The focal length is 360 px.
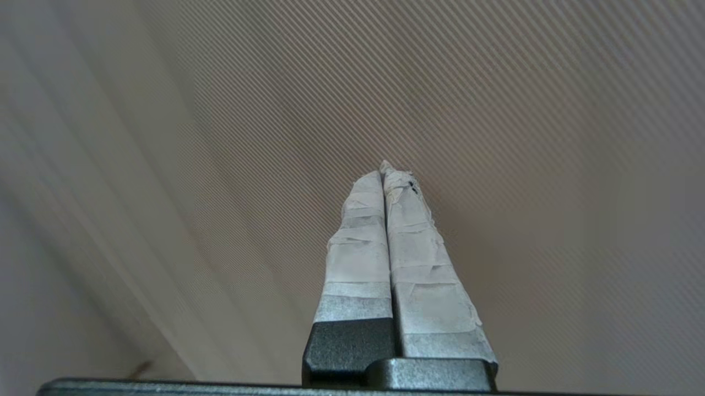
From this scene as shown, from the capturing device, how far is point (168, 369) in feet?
2.52

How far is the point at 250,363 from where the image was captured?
48.5 centimetres
